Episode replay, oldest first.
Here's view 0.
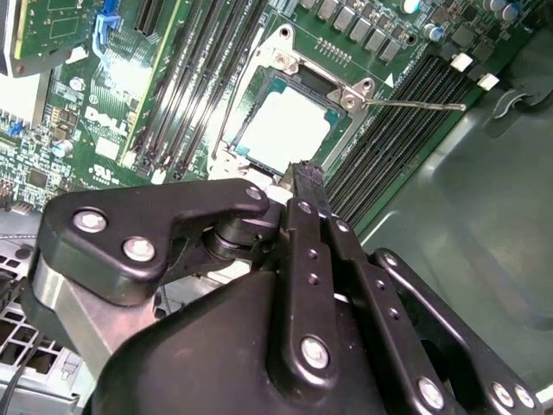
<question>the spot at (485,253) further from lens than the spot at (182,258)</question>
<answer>Yes.</answer>
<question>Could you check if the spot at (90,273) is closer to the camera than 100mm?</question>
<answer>Yes.</answer>
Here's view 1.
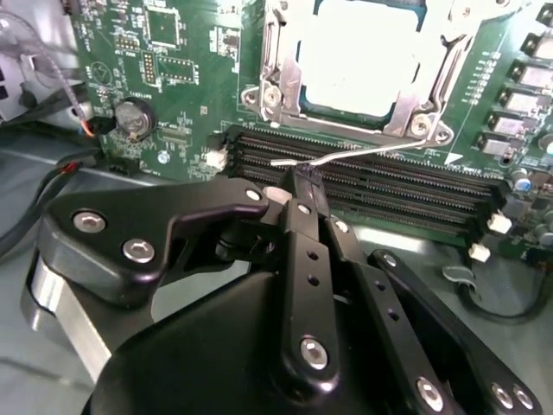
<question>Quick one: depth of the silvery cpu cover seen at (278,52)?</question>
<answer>149mm.</answer>
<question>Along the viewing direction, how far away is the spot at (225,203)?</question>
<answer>102mm.</answer>
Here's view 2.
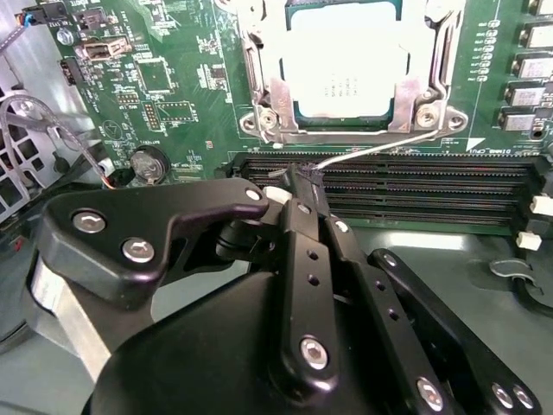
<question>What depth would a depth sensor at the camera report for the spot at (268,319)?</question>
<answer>74mm.</answer>
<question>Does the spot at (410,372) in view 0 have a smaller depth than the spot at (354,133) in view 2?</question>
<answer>Yes.</answer>
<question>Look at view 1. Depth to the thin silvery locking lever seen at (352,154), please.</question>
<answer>172mm.</answer>
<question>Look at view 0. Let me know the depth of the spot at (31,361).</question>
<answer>231mm.</answer>
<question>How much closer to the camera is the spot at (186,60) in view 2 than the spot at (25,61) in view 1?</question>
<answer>44mm.</answer>
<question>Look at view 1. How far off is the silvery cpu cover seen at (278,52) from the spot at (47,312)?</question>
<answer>128mm.</answer>
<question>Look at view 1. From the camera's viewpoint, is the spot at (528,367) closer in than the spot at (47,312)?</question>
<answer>No.</answer>
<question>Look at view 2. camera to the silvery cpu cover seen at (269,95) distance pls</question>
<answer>154mm.</answer>
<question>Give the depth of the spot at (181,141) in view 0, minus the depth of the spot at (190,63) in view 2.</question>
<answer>56mm.</answer>
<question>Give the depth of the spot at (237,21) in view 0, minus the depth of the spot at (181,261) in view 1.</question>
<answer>82mm.</answer>
